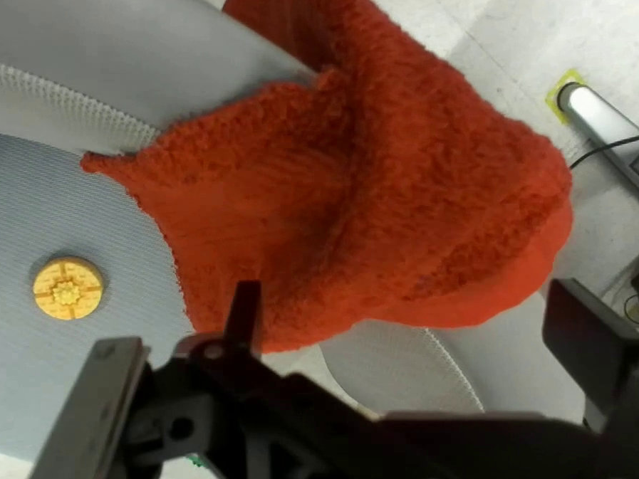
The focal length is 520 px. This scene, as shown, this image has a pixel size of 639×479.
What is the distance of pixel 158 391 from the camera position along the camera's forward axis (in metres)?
0.106

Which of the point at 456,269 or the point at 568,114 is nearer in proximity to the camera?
the point at 456,269

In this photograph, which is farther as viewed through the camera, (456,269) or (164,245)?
(164,245)

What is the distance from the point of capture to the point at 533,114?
1.109 m

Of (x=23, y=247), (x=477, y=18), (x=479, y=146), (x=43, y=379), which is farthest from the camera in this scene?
(x=477, y=18)

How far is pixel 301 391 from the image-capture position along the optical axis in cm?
9.8

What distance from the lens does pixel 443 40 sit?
102.5cm

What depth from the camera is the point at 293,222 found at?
17.9 cm

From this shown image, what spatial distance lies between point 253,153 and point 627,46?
3.938 feet

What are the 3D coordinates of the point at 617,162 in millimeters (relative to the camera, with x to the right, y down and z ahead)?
(642, -166, 1135)

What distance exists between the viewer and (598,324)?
0.138 meters

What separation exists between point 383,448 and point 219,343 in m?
0.052

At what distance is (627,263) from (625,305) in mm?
113

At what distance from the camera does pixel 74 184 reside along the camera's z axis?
1.897ft

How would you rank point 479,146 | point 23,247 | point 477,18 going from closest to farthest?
point 479,146 < point 23,247 < point 477,18

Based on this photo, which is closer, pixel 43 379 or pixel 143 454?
pixel 143 454

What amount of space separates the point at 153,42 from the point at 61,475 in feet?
0.346

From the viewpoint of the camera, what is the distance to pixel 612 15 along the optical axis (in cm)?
106.6

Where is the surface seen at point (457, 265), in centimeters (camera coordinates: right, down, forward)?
(4.4, 0.8, 16.5)

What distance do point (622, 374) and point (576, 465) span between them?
0.051 meters

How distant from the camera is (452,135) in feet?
0.499

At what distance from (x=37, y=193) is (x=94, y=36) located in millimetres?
501

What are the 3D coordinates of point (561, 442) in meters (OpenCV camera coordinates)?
(0.044, 0.037, 0.094)
